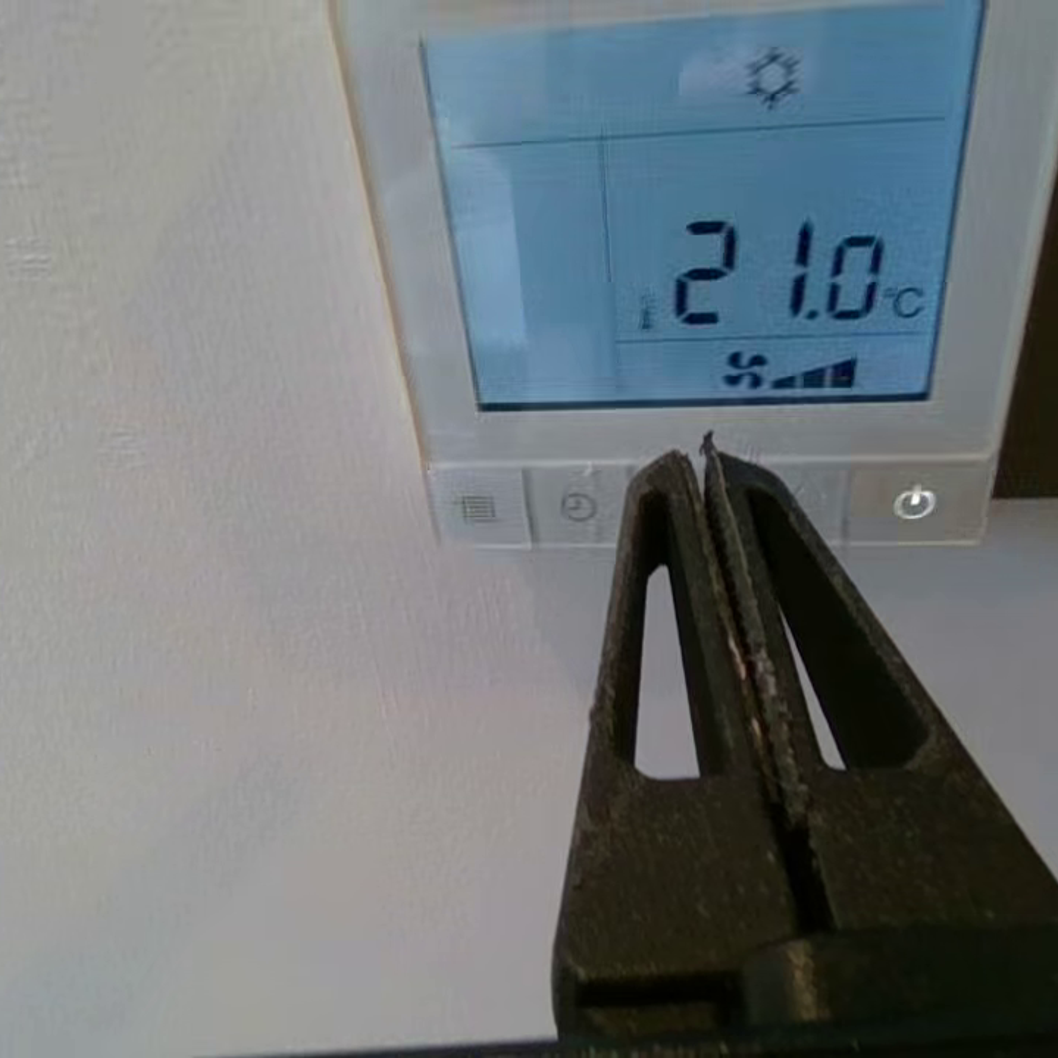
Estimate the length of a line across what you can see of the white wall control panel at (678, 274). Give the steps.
Physical span ≈ 8.6 cm
Endpoints: (382, 274), (1036, 274)
Span in the image = 1036 - 382 = 654 px
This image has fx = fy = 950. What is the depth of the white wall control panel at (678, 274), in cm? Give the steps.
Depth = focal length * physical span / span in the image = 950 * 8.6 / 654 = 12.5 cm
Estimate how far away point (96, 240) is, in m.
0.15
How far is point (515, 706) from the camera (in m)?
0.20
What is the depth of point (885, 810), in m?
0.08
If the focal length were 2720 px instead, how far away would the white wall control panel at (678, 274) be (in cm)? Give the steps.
Depth = focal length * physical span / span in the image = 2720 * 8.6 / 654 = 35.8 cm
